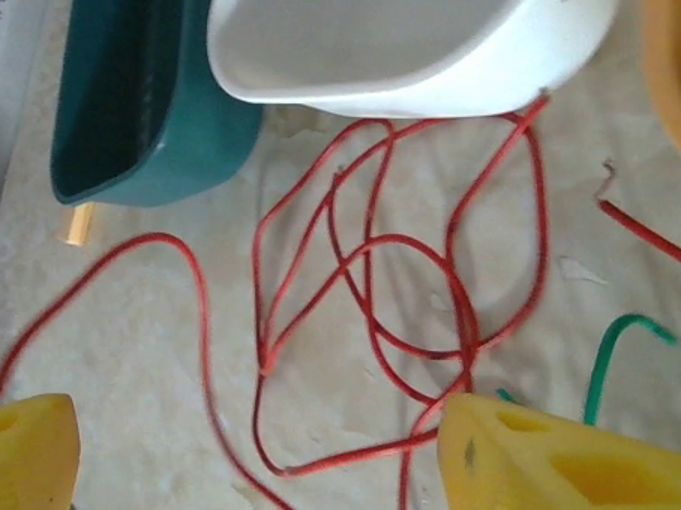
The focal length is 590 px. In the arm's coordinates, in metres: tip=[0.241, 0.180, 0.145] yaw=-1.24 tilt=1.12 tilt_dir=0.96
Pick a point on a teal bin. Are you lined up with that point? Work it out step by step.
Teal bin: at (137, 26)
Where the gripper would land if it went straight down: (608, 422)
Gap right in the picture ≈ -0.273 m
Gap up in the picture ≈ 0.289 m
Picture right, in the arm's axes = (cos(yaw), sin(yaw)) = (cos(-1.24), sin(-1.24)) = (0.325, -0.946)
Picture up, in the arm's axes = (-sin(yaw), cos(yaw)) = (0.946, 0.325)
Move = gap right × picture right + gap up × picture up = -0.273 × (0.325, -0.946) + 0.289 × (0.946, 0.325) = (0.185, 0.352) m
New position = tip + move = (0.241, 0.180) + (0.185, 0.352) = (0.426, 0.532) m
Distance to move = √(0.185² + 0.352²) = 0.398 m
Lined up (within 0.02 m)? 0.398 ≥ 0.02, so no
